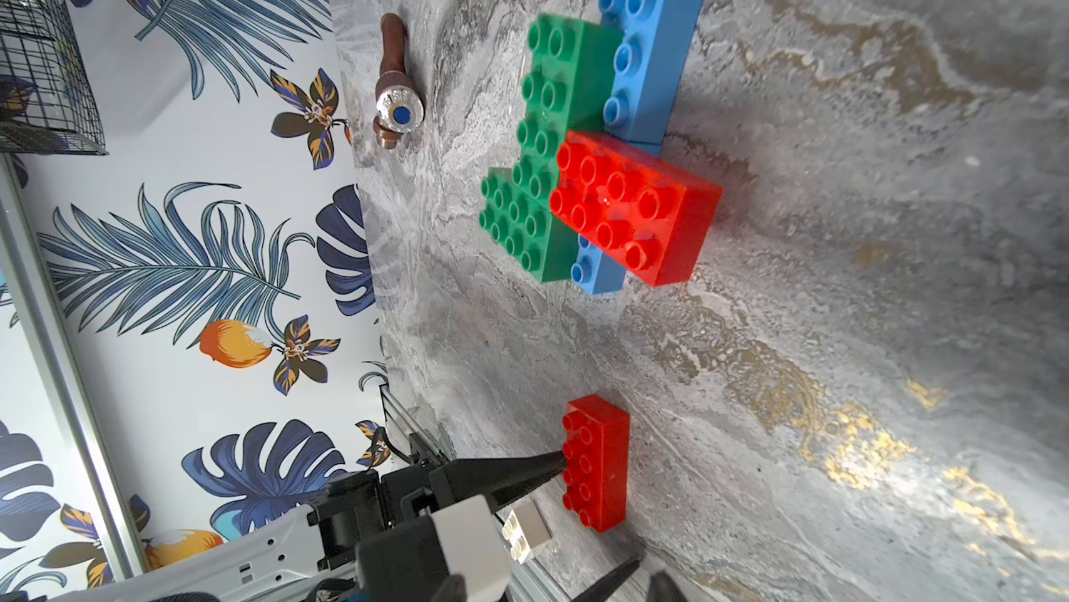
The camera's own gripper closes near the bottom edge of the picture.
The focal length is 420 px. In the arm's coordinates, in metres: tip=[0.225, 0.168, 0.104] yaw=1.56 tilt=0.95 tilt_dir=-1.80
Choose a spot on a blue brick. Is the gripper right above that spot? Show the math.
Blue brick: pixel (656, 16)
Spot straight below the gripper: (791, 461)
Gap right in the picture ≈ -0.057 m
Gap up in the picture ≈ 0.140 m
Picture right, in the arm's axes = (cos(yaw), sin(yaw)) = (cos(1.56), sin(1.56)) = (0.011, 1.000)
Picture up, in the arm's axes = (-sin(yaw), cos(yaw)) = (-1.000, 0.011)
Move = gap right × picture right + gap up × picture up = -0.057 × (0.011, 1.000) + 0.140 × (-1.000, 0.011) = (-0.141, -0.055) m
New position = tip + move = (0.225, 0.168) + (-0.141, -0.055) = (0.084, 0.113) m
Distance to move = √((-0.141)² + (-0.055)²) = 0.151 m
Lined up (within 0.02 m)? 0.151 ≥ 0.02, so no
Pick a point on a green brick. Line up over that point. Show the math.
Green brick: pixel (526, 230)
Spot straight below the gripper: (791, 461)
Gap right in the picture ≈ -0.111 m
Gap up in the picture ≈ 0.074 m
Picture right, in the arm's axes = (cos(yaw), sin(yaw)) = (cos(1.56), sin(1.56)) = (0.011, 1.000)
Picture up, in the arm's axes = (-sin(yaw), cos(yaw)) = (-1.000, 0.011)
Move = gap right × picture right + gap up × picture up = -0.111 × (0.011, 1.000) + 0.074 × (-1.000, 0.011) = (-0.075, -0.110) m
New position = tip + move = (0.225, 0.168) + (-0.075, -0.110) = (0.150, 0.058) m
Distance to move = √((-0.075)² + (-0.110)²) = 0.133 m
Lined up already (within 0.02 m)? 0.133 ≥ 0.02, so no
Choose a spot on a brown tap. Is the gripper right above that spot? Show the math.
Brown tap: pixel (397, 97)
Spot straight below the gripper: (791, 461)
Gap right in the picture ≈ -0.339 m
Gap up in the picture ≈ 0.171 m
Picture right, in the arm's axes = (cos(yaw), sin(yaw)) = (cos(1.56), sin(1.56)) = (0.011, 1.000)
Picture up, in the arm's axes = (-sin(yaw), cos(yaw)) = (-1.000, 0.011)
Move = gap right × picture right + gap up × picture up = -0.339 × (0.011, 1.000) + 0.171 × (-1.000, 0.011) = (-0.175, -0.337) m
New position = tip + move = (0.225, 0.168) + (-0.175, -0.337) = (0.050, -0.169) m
Distance to move = √((-0.175)² + (-0.337)²) = 0.380 m
Lined up (within 0.02 m)? 0.380 ≥ 0.02, so no
